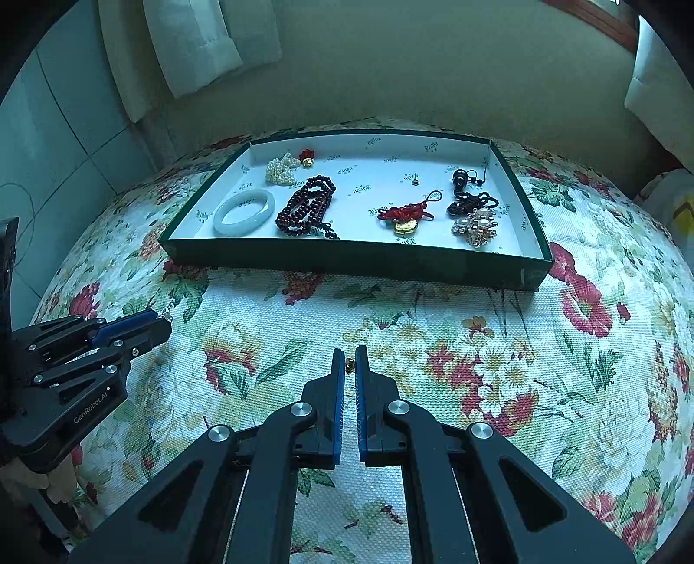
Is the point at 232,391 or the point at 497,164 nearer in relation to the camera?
the point at 232,391

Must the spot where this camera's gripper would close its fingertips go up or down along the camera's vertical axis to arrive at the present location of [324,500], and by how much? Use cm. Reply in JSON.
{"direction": "down", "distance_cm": 7.4}

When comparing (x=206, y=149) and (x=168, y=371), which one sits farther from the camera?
(x=206, y=149)

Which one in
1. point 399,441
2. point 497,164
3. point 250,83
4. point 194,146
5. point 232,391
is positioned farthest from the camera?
point 194,146

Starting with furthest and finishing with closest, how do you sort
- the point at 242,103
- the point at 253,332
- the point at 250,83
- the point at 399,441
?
the point at 242,103, the point at 250,83, the point at 253,332, the point at 399,441

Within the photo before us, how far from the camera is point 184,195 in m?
0.33

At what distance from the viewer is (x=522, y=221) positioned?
191mm

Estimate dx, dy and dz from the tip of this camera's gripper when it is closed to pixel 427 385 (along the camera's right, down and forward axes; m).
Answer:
(0.043, 0.018, 0.013)

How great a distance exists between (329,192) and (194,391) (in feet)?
0.68

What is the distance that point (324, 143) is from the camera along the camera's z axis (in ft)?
1.01

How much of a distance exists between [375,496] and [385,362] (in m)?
0.08

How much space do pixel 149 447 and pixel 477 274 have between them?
0.26 metres

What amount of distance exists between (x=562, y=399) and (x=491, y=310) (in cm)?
8.3

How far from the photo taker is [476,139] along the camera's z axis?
0.26 metres

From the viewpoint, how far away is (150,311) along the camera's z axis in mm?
157

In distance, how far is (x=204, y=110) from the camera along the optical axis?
0.49 meters

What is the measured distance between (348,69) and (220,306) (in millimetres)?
507

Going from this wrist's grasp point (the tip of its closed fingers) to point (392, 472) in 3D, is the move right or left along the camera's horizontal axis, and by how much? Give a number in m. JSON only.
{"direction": "right", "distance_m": 0.021}

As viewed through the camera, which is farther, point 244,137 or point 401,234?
point 244,137

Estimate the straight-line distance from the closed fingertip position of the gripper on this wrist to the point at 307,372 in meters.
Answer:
0.04

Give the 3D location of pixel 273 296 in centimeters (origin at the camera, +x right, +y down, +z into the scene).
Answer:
(-5.7, 0.4, 19.3)

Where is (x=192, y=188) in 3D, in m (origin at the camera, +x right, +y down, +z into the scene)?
(-0.243, -0.158, 0.336)

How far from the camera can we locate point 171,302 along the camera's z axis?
0.658 ft

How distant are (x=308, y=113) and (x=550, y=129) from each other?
1.747 feet

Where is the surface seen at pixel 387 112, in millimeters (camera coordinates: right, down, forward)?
(77, -368, 458)

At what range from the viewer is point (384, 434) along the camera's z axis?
0.222ft

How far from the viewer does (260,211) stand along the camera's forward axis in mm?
239
